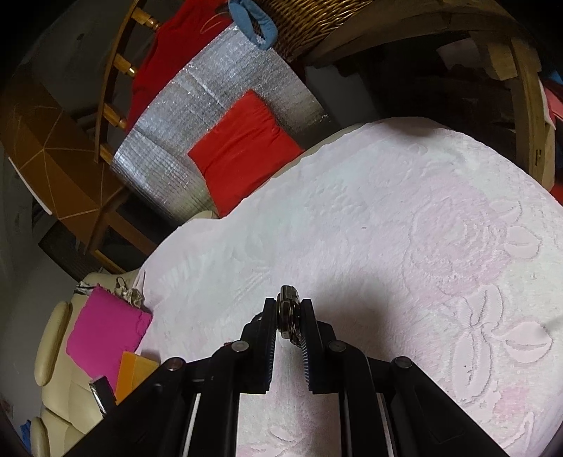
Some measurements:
Q1. Say the depth of point <146, 369>. Answer in m. Return JSON.
A1. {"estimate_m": 0.362}

Q2. I need the actual distance from point <251, 387> to point <397, 206>, not the on-screen one. Answer in m. Return JSON.
A2. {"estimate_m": 0.265}

Q3. I'm trying to tell which is farther from the camera, point <255, 198> or point <258, 243>. Return JSON.
A3. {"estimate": "point <255, 198>"}

